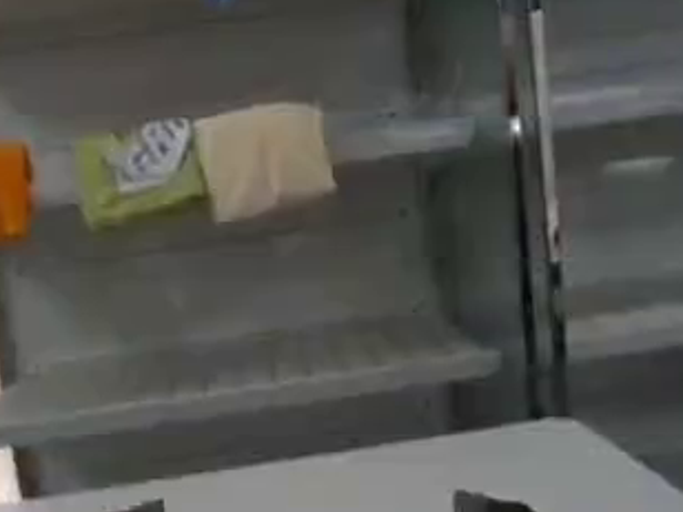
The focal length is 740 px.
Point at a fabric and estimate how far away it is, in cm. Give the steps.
Position in the image: (260, 142)
Opposite edges: (204, 174), (324, 144)
Size in the image = √((324 − 204)² + (174 − 144)²) = 124 px
Real size ≈ 18.7 cm
Depth = focal length × real size ÷ size in the image = 740 × 18.7 ÷ 124 = 111.6 cm
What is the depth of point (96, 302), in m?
1.518
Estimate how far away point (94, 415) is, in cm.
116.9
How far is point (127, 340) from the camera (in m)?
1.536
